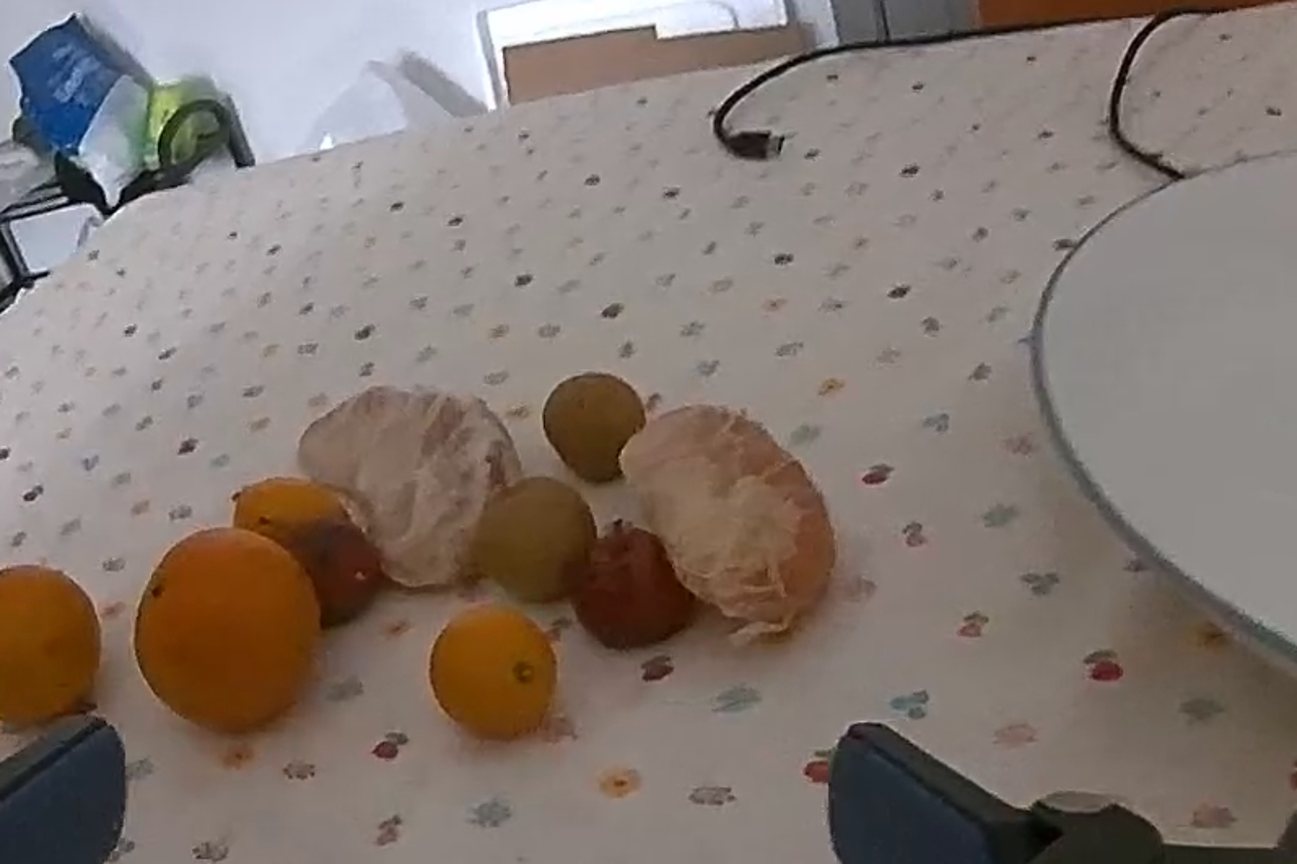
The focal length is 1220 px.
(1) Moving the center of a region of interest from the small fruit at (225, 627) over to the small orange at (487, 663), is the horizontal move to the left or right?
1. left
2. right
Solution: 2.
(2) On a slide of this picture viewed from its printed side, which way from the small orange at (487, 663) is the small fruit at (225, 627), left or right?
1. right
2. left
Solution: 2.
